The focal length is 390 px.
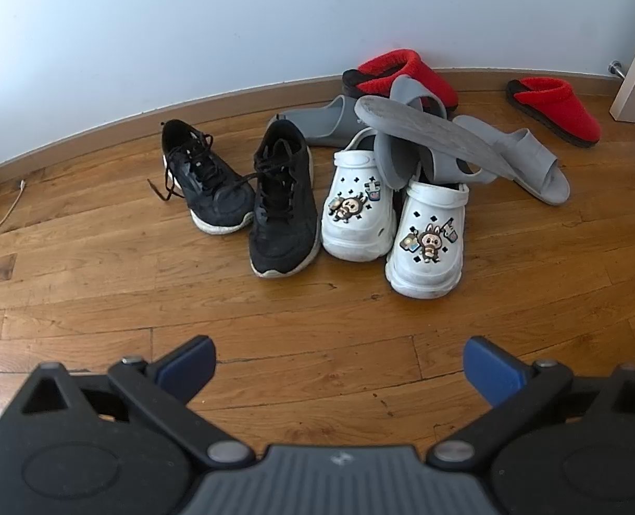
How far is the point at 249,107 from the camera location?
2.187 ft

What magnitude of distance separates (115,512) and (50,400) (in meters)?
0.050

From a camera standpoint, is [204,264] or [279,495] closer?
[279,495]

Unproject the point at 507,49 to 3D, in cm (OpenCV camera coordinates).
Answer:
(35.1, -39.4, 58.6)

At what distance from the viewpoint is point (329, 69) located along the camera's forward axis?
0.622 meters

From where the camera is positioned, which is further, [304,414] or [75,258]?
[75,258]

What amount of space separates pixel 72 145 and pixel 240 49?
1.350 feet

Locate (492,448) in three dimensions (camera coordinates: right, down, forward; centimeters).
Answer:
(3.2, 3.5, 6.0)

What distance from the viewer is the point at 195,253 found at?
1.814 ft

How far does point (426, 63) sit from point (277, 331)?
0.528m

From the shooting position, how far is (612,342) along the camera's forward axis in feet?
1.378

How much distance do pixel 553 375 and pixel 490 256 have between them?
1.536 feet

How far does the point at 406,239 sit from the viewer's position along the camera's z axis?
1.471 ft

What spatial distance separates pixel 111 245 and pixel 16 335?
0.248 m

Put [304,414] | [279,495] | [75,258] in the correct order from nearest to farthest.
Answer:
[279,495], [304,414], [75,258]

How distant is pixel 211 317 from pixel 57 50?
540 millimetres

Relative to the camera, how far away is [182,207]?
0.598 m

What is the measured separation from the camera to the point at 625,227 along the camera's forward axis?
0.506 meters

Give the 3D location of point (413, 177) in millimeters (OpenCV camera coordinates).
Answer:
(117, -97, 453)

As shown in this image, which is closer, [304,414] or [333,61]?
[304,414]

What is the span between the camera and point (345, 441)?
410mm

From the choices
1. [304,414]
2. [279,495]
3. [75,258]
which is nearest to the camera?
[279,495]

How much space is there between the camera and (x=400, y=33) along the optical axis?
0.564 meters
